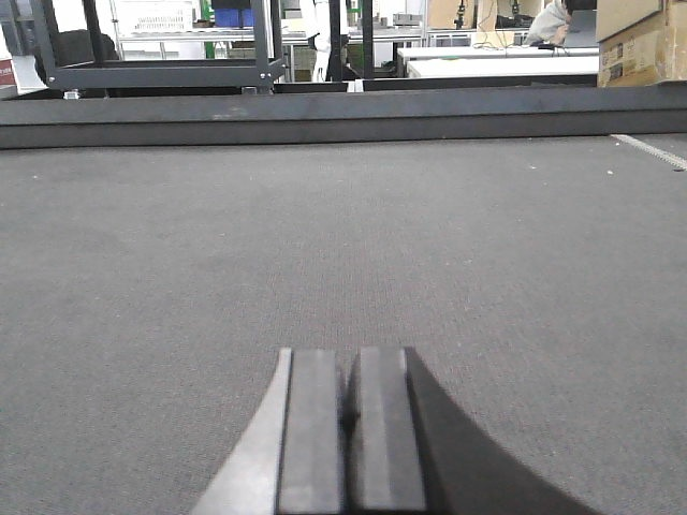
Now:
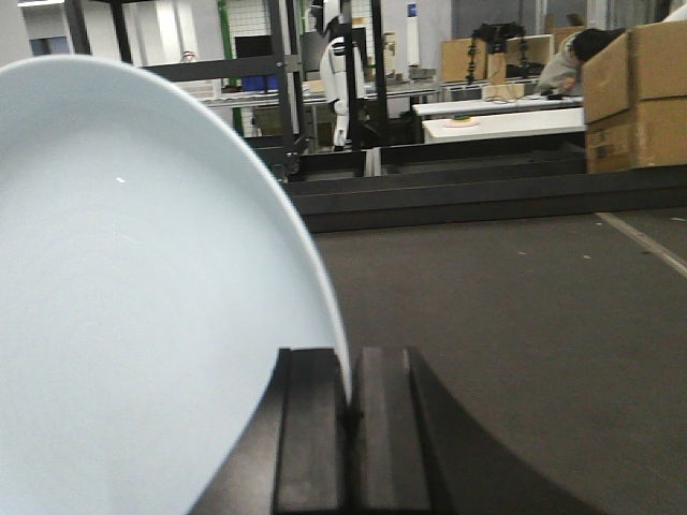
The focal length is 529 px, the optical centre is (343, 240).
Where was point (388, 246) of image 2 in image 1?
[374, 158]
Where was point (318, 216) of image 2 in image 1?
[293, 123]
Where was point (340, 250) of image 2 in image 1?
[319, 160]
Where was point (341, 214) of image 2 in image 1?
[321, 121]
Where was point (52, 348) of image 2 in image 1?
out of view
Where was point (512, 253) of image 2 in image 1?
[522, 168]
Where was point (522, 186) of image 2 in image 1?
[533, 97]
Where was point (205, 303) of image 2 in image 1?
out of view
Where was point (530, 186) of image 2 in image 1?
[542, 97]
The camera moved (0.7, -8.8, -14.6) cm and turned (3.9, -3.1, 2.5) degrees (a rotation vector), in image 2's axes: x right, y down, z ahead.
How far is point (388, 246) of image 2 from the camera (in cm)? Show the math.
Same point in image 1: (374, 158)
Lens distortion: small
Without the rotation = (374, 158) rotated by (-3.9, 3.1, -2.5) degrees = (400, 192)
Shift in y = 192 − 246 = -54 px
Pixels from centre = 192 − 240 = -48 px
Depth = (focal length × move down − pixels from centre × move ahead) / shift = (529 × (-8.8) − (-48) × (-14.6)) / (-54) = (-4655.2 − 700.8) / (-54) = -5356 / (-54) = 99.2 cm
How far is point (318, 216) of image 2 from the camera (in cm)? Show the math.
Same point in image 1: (293, 123)
Lens distortion: small
Without the rotation = (293, 123) rotated by (-3.9, 3.1, -2.5) degrees = (318, 162)
Shift in y = 162 − 216 = -54 px
Pixels from centre = 162 − 240 = -78 px
Depth = (focal length × move down − pixels from centre × move ahead) / shift = (529 × (-8.8) − (-78) × (-14.6)) / (-54) = (-4655.2 − 1138.8) / (-54) = -5794 / (-54) = 107.3 cm
